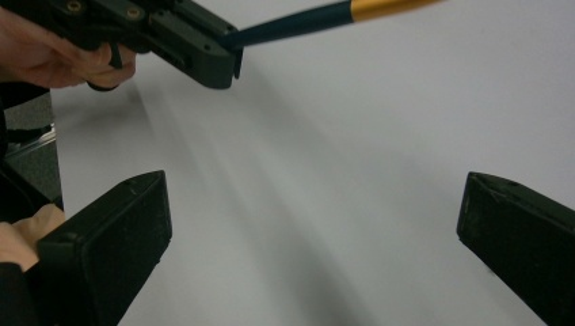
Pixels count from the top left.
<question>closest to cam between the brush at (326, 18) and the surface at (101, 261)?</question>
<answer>surface at (101, 261)</answer>
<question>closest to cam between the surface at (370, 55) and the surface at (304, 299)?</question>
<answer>surface at (304, 299)</answer>
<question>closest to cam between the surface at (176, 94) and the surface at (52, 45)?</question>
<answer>surface at (52, 45)</answer>
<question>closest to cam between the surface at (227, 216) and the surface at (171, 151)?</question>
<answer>surface at (227, 216)</answer>
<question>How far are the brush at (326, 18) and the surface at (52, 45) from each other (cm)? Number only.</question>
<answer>15.0</answer>
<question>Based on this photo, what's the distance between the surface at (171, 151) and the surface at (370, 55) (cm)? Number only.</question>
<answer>17.6</answer>
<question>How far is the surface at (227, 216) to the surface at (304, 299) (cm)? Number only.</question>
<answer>6.8</answer>
